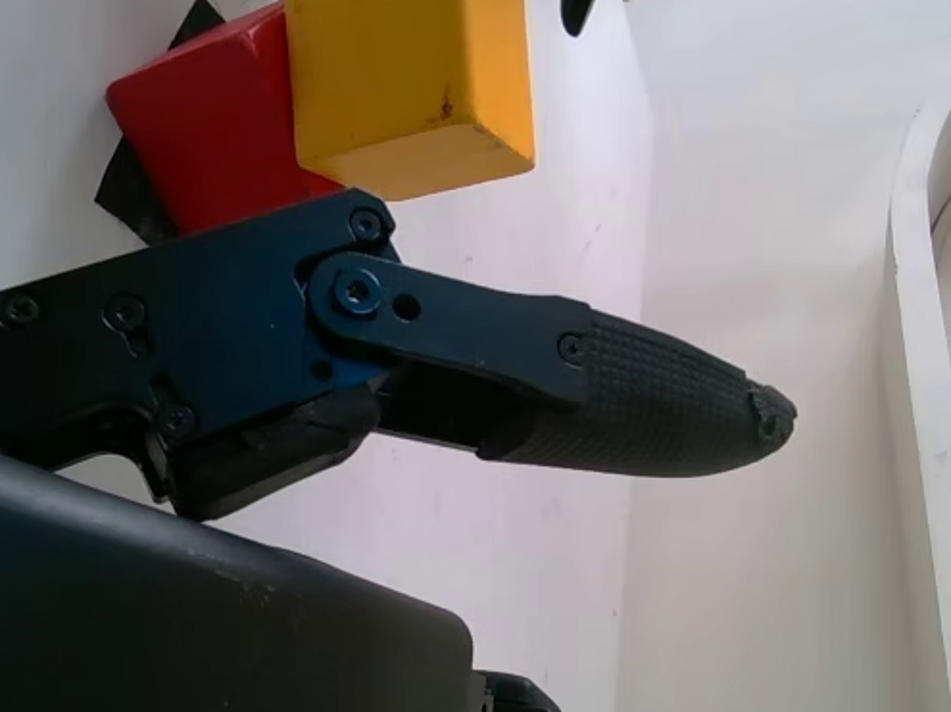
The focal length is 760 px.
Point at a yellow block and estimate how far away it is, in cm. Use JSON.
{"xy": [408, 58], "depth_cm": 16.4}
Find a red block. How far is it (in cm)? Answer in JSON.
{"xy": [204, 114], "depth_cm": 18.2}
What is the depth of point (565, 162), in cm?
53.0
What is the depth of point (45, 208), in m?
0.175
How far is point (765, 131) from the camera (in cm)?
90.7
